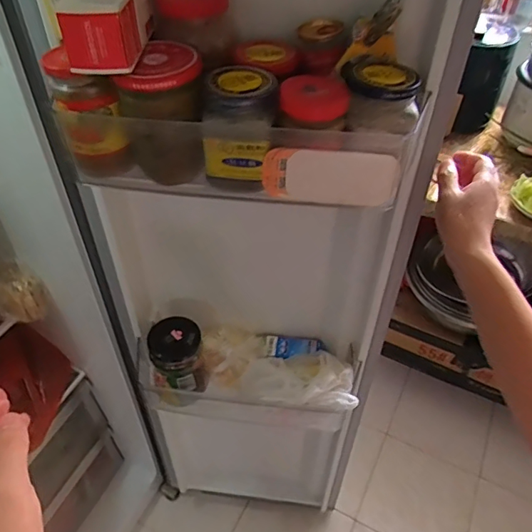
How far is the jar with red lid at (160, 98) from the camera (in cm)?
47.8
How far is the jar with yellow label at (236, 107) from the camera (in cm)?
47.4
